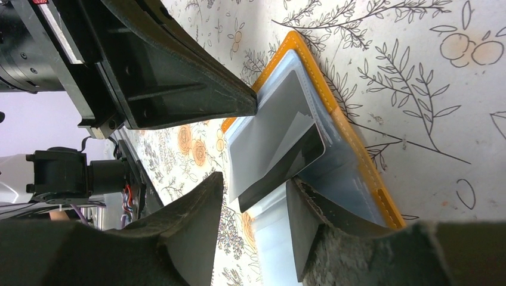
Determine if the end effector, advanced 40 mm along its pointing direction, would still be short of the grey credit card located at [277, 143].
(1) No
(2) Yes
(1) No
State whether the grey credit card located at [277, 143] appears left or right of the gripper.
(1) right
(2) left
(1) right
